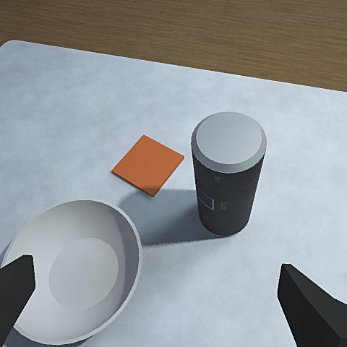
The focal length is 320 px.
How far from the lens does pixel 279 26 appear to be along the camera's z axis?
186.6cm

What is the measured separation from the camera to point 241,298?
11.52 inches

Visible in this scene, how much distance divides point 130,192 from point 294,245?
181 millimetres

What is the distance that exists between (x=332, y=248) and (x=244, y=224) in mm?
87

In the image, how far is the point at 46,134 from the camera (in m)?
0.420

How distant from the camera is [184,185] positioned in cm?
35.9

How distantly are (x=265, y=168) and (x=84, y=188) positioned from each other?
20.7cm

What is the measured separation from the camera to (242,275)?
0.303 m

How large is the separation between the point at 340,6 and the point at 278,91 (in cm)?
194.4

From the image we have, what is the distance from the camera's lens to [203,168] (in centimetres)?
22.3

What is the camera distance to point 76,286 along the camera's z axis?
312mm

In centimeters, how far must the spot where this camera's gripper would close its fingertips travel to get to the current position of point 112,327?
20.3

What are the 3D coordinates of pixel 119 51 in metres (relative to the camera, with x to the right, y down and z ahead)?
(-0.318, -0.721, 1.908)

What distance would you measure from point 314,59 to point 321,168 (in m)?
1.601

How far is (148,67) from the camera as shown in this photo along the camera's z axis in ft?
1.521

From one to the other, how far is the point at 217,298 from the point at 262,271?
0.050 m

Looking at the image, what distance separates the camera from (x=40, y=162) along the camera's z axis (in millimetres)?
398

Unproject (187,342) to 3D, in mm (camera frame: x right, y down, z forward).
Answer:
(12, 148, 280)

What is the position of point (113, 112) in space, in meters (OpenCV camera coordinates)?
(-0.079, -0.081, 0.427)
